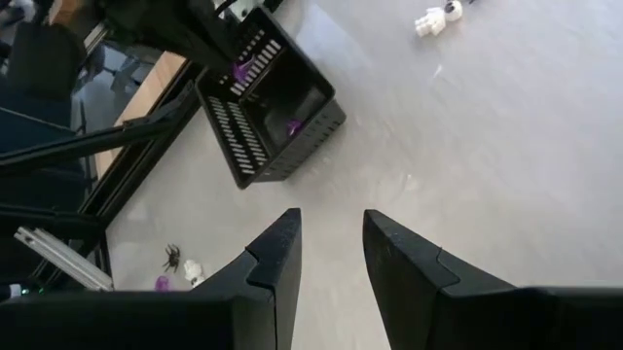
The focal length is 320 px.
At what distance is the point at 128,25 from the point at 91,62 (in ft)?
0.102

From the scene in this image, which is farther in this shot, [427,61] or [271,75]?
[271,75]

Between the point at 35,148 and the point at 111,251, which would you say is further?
the point at 111,251

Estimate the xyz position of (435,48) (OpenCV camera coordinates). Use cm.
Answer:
(10.1, -10.1, 25.2)

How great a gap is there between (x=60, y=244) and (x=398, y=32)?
51.5 cm

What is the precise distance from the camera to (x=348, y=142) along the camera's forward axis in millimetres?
279

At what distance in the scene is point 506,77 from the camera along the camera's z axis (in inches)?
8.50

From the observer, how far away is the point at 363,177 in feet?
0.860

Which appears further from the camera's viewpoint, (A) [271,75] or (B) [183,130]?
(B) [183,130]

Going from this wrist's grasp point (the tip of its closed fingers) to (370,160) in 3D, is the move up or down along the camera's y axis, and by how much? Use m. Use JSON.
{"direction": "up", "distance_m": 0.030}

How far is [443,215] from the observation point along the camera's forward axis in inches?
8.63

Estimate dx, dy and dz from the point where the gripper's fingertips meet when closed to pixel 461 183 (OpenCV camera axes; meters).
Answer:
(0.094, -0.013, 0.108)

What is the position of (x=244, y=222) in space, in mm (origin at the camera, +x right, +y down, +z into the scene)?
(-66, 49, 331)

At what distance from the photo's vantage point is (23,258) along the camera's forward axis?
1.764ft

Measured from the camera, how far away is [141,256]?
0.431 m

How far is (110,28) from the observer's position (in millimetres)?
194

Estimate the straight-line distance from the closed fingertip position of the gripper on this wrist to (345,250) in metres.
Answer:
0.154

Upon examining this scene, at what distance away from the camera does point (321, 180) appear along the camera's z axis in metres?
0.286

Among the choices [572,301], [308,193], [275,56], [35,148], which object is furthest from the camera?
[35,148]

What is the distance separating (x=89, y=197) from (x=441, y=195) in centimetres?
54.6

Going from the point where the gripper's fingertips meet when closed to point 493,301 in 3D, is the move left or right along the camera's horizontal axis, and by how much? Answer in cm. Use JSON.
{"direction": "right", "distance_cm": 1.7}

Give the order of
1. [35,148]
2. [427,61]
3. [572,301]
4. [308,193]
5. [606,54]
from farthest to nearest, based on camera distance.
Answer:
1. [35,148]
2. [308,193]
3. [427,61]
4. [606,54]
5. [572,301]

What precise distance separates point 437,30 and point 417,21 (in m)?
0.018

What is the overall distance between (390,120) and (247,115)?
0.170m

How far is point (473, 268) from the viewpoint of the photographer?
6.8 centimetres

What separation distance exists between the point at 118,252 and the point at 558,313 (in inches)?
21.41

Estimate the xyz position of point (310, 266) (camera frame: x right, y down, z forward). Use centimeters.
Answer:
(0.1, 7.9, 27.2)
